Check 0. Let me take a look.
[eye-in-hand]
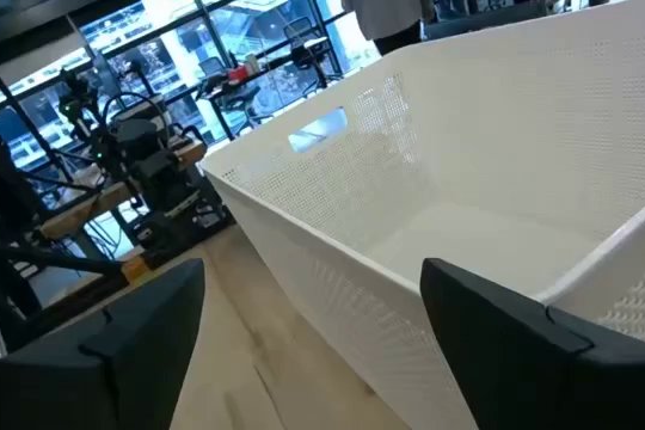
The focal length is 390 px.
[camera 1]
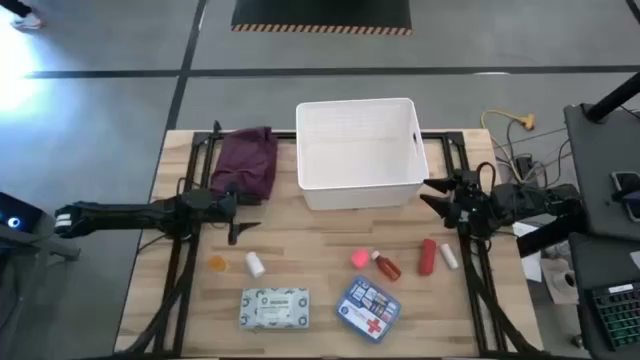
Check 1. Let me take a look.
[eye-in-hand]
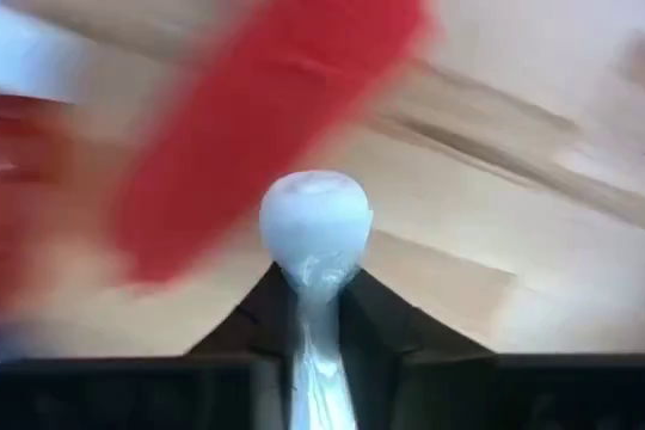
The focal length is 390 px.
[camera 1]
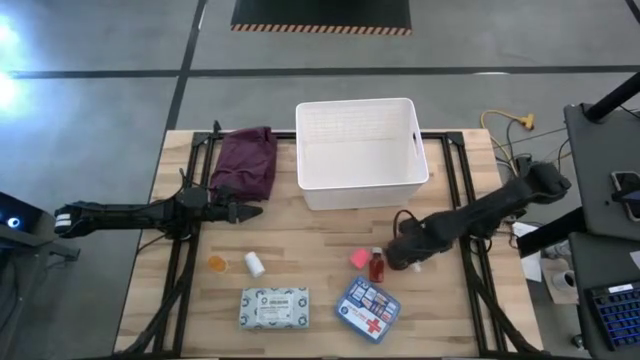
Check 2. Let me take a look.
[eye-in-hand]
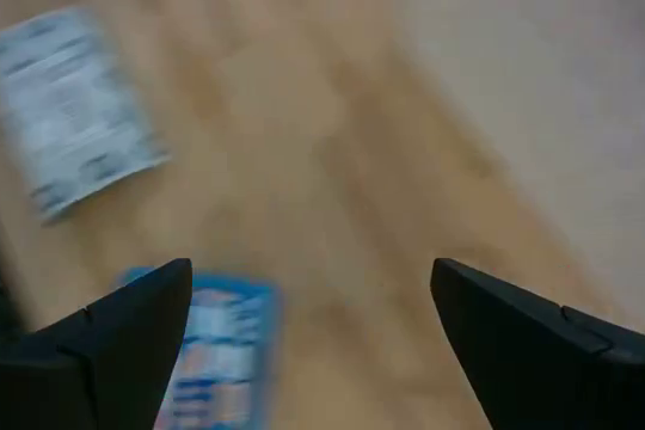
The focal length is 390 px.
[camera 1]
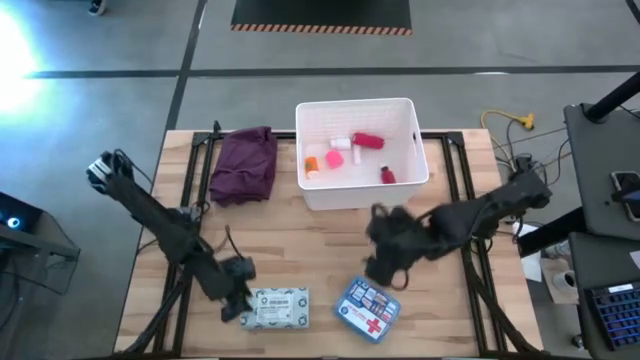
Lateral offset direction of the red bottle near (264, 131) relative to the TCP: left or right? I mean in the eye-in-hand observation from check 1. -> left
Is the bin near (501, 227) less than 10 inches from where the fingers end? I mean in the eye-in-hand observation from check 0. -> No
